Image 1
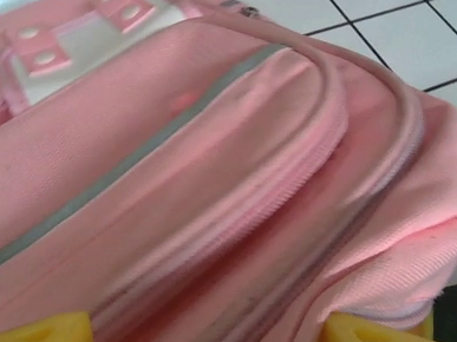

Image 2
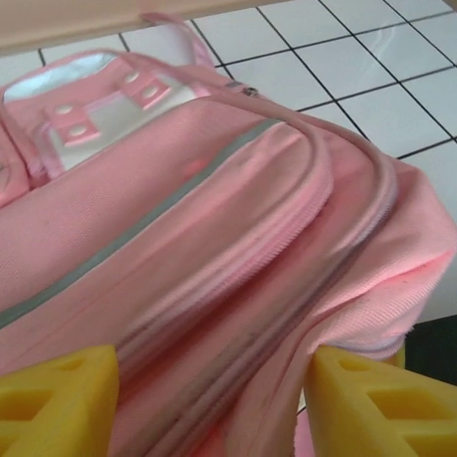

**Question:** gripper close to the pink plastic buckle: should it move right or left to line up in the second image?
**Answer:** Left.

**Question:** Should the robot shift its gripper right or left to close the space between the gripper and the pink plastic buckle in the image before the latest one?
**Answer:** Left.

